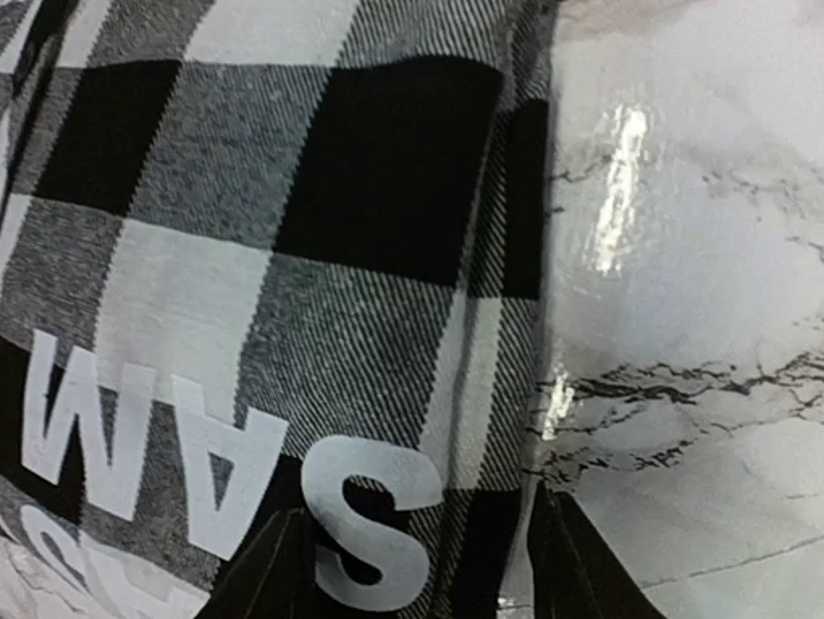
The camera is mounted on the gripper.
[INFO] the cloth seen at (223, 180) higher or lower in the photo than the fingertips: higher
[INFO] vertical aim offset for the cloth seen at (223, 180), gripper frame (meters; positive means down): -0.055
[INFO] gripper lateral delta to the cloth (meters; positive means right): -0.036
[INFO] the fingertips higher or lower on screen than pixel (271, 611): higher
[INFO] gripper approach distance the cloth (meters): 0.038
